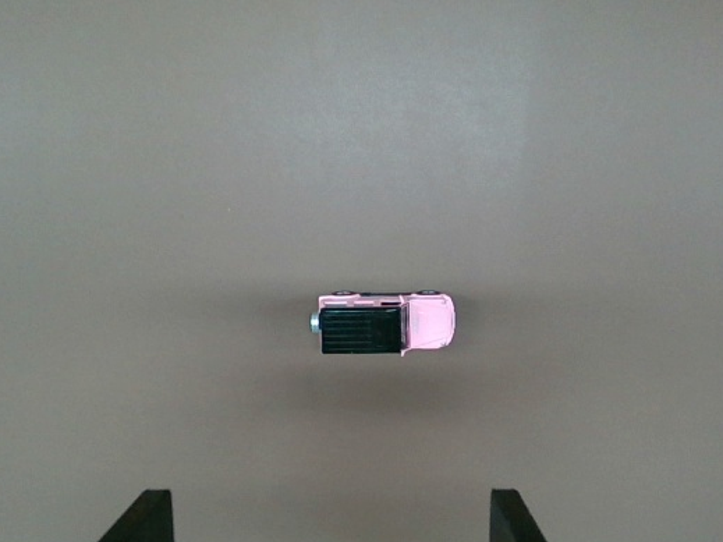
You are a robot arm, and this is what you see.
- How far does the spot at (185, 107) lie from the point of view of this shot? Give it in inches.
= 19.8
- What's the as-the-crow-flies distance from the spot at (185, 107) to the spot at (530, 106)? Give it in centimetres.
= 31.2
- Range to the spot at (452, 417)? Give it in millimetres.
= 530
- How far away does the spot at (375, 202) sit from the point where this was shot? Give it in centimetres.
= 50.5
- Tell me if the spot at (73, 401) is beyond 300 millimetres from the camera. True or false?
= true
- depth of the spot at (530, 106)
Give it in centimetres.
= 48.5
